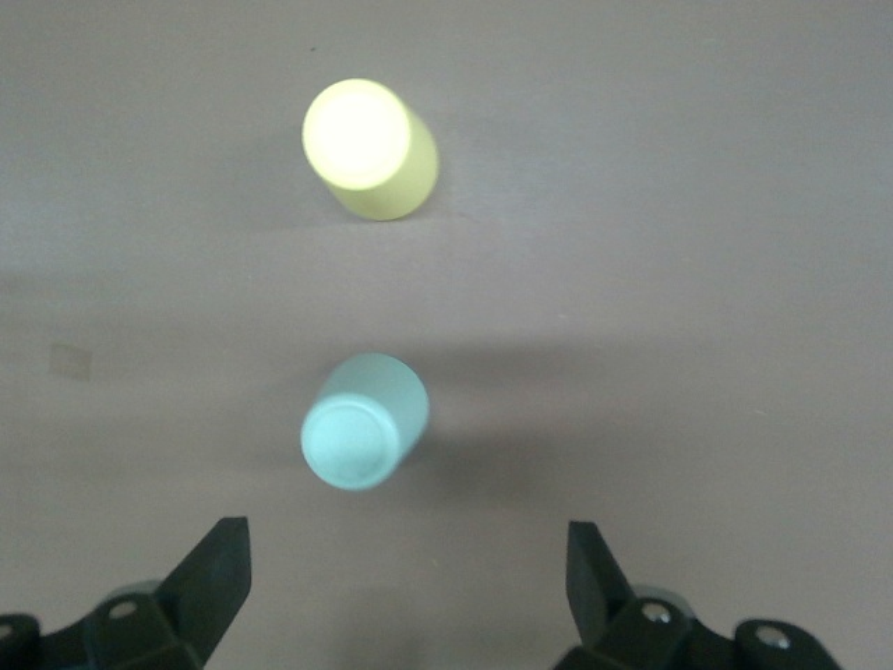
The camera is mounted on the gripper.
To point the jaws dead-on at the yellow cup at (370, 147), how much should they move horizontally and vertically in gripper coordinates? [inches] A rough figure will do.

left 1 in, then up 6 in

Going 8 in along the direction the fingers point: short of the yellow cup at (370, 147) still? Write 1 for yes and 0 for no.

0

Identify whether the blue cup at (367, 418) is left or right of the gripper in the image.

left

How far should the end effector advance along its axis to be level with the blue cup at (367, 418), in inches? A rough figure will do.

about 5 in

